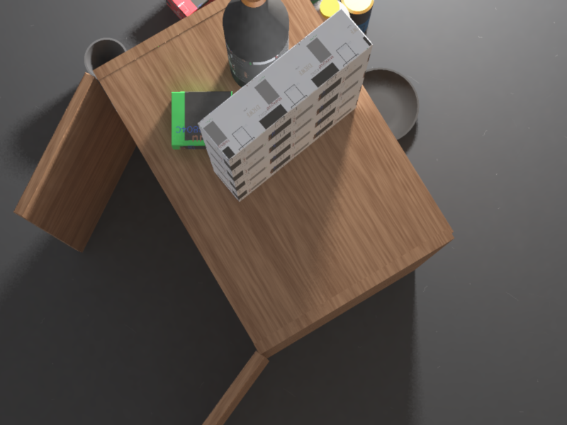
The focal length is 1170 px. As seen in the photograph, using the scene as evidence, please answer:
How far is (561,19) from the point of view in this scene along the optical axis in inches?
78.03

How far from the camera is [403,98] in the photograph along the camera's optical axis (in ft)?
6.41

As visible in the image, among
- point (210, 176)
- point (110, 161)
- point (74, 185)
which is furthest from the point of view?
point (110, 161)

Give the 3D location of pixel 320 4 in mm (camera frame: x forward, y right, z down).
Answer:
(1762, 56, -314)

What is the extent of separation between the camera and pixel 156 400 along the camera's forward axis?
6.213 ft

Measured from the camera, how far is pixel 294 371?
1.90 meters

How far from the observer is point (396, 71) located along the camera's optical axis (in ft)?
6.37

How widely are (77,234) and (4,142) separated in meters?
0.24

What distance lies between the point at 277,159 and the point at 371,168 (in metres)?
0.14

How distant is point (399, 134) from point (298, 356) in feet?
1.32

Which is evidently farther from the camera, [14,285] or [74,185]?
[14,285]

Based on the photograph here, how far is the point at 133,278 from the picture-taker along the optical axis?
6.303 feet

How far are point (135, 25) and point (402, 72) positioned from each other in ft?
1.51

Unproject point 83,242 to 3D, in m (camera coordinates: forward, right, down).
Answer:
(1.896, -0.325, 0.049)

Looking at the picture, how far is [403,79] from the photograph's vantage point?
6.371ft

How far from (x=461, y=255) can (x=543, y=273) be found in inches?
5.47

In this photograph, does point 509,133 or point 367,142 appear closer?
point 367,142

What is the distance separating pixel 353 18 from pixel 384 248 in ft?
1.75

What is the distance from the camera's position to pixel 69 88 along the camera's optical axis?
1.97 meters

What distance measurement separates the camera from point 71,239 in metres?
1.81

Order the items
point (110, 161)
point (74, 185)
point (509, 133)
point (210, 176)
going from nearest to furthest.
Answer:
point (210, 176) → point (74, 185) → point (110, 161) → point (509, 133)

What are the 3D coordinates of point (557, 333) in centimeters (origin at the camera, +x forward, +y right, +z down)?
(190.9, 44.8, 19.7)
